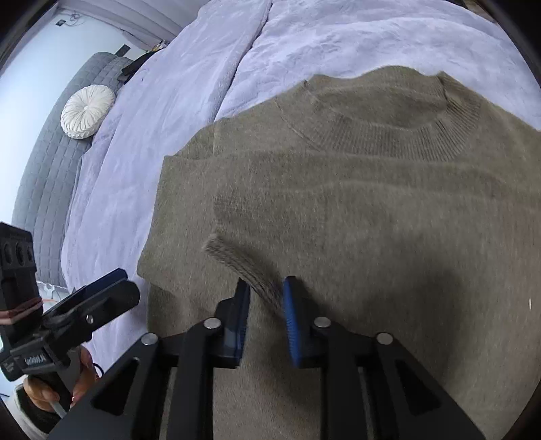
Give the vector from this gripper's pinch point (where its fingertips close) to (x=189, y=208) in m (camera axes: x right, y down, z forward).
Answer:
(-0.069, -0.057, 0.047)

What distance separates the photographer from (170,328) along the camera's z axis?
161 mm

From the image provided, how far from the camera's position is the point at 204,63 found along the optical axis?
26.3 cm

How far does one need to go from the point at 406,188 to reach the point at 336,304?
7.1 cm

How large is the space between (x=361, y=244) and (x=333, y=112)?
0.299 ft

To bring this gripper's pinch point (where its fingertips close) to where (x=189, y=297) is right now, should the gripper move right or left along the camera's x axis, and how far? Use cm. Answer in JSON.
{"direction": "left", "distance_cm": 6.0}

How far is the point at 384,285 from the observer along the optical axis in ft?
0.289

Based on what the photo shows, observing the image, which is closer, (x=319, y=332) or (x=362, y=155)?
(x=319, y=332)

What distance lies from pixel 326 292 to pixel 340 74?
0.159 meters

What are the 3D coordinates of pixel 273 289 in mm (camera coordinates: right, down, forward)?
(4, 32, 115)

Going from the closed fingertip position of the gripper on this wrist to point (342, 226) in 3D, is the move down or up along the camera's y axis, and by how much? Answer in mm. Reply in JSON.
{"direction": "up", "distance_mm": 39}

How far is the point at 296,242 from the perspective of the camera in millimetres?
116

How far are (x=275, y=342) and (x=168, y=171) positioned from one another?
7.87 inches

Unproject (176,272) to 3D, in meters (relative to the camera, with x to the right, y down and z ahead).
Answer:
(-0.076, 0.035, 0.164)

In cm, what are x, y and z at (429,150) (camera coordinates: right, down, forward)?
(9.3, -4.6, 8.5)

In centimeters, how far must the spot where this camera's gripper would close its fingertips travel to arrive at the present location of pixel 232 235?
4.1

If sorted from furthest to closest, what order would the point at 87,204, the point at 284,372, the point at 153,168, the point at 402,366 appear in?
1. the point at 87,204
2. the point at 153,168
3. the point at 284,372
4. the point at 402,366

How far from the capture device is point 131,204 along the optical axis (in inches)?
10.63

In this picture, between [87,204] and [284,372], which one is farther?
[87,204]

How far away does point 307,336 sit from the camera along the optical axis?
0.237 ft

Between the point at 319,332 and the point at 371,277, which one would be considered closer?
the point at 319,332

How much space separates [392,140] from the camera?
9.8cm

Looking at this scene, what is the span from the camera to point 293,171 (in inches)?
4.97

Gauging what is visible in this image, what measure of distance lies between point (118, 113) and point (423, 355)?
109.2cm

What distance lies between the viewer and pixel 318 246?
0.359ft

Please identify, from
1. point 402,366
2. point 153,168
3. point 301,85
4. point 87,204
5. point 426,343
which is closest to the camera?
point 402,366
